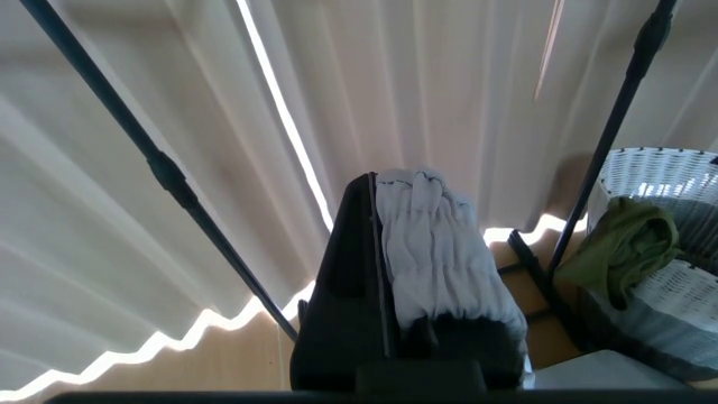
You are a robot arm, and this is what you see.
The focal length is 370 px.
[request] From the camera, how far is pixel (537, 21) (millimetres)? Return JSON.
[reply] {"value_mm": 674}
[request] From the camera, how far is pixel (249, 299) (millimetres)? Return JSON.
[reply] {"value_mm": 1206}
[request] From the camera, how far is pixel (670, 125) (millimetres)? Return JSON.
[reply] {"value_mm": 970}
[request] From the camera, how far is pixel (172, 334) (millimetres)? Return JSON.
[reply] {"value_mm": 1186}
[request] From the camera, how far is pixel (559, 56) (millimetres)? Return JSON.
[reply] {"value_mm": 737}
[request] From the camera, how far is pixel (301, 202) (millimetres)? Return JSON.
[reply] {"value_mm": 842}
